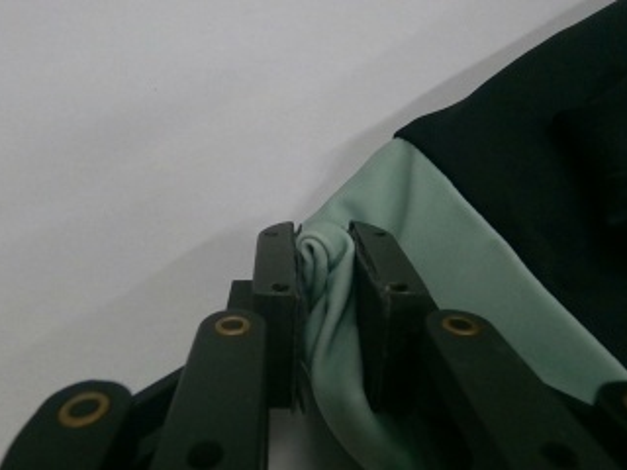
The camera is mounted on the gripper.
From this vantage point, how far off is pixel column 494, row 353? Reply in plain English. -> The range from the camera to pixel column 494, row 353 is 2.6in.
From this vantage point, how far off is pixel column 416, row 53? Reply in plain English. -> The range from the camera to pixel column 416, row 53 is 6.8in.
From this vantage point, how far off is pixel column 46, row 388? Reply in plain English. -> The range from the camera to pixel column 46, row 388 is 3.6in.
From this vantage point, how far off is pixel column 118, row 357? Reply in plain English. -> The range from the camera to pixel column 118, row 357 is 3.9in.
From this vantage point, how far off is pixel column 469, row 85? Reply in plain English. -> The range from the camera to pixel column 469, row 85 is 6.7in.
